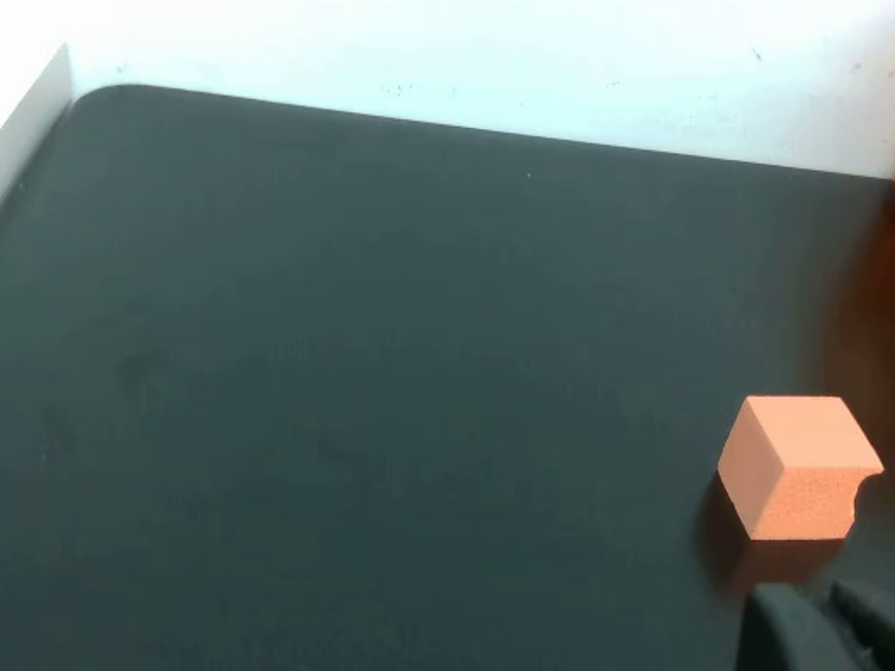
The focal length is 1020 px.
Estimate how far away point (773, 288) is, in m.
0.521
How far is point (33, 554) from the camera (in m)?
0.344
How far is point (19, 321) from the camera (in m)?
0.437
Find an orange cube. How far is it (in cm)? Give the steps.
Position in the image: (797, 457)
Endpoints: (718, 468), (882, 468)
Size in pixels = 882 - 718 = 164 px
True size ≈ 6.0 cm
Distance = focal length · true size / size in pixels = 1020 · 6.0 / 164 = 37.3 cm
